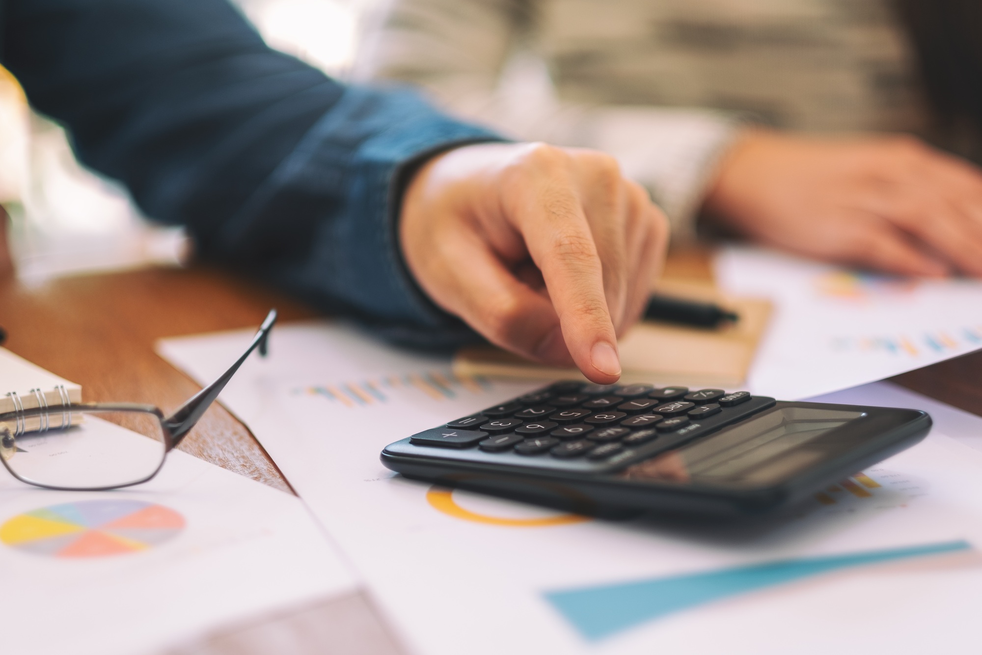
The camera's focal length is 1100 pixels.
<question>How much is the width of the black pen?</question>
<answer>0.010m</answer>
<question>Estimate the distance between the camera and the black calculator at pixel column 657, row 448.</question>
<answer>0.273m</answer>
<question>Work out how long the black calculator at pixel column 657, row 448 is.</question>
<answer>0.137m</answer>
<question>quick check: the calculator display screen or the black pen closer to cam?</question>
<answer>the calculator display screen</answer>
